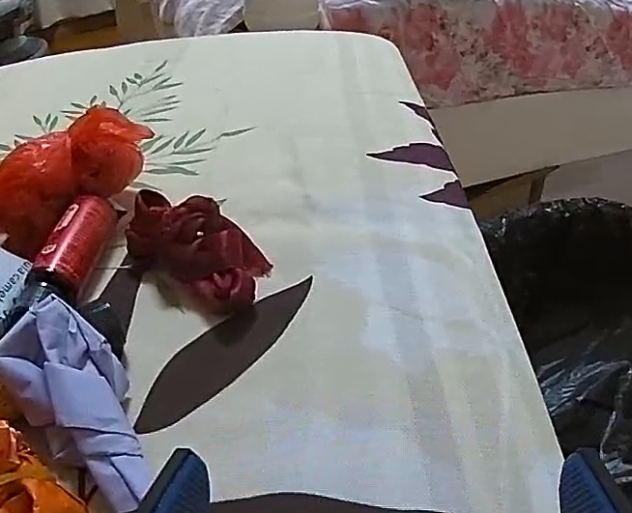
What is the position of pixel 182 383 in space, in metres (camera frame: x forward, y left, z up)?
(0.200, 0.047, -0.043)

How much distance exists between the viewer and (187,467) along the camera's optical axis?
0.107 m

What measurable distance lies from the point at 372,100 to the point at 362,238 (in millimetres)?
149

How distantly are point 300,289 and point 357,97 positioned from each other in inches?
7.50

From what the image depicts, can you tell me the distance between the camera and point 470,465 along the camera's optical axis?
0.178 m

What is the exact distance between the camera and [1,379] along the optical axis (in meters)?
0.166

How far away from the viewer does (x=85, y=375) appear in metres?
0.168

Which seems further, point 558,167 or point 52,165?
point 558,167

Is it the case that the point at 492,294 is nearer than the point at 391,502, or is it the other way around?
the point at 391,502

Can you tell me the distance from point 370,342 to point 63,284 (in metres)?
0.120

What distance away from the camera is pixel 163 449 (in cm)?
17.9

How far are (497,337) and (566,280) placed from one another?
0.752 ft

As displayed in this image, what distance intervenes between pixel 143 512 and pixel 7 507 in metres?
0.076

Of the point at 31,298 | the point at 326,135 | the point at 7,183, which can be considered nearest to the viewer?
the point at 31,298

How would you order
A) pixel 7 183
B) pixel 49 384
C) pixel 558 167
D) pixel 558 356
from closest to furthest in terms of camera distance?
pixel 49 384 < pixel 7 183 < pixel 558 356 < pixel 558 167

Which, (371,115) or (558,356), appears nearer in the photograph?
(371,115)

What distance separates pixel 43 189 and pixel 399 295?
158mm

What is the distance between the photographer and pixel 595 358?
410 millimetres

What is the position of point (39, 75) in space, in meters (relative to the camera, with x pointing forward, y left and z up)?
(0.451, 0.236, 0.155)

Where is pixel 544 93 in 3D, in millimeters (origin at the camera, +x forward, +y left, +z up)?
(971, -394, 295)

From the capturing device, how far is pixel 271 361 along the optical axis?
0.209m

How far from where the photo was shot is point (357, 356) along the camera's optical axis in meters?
0.213

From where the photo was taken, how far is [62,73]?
0.445m
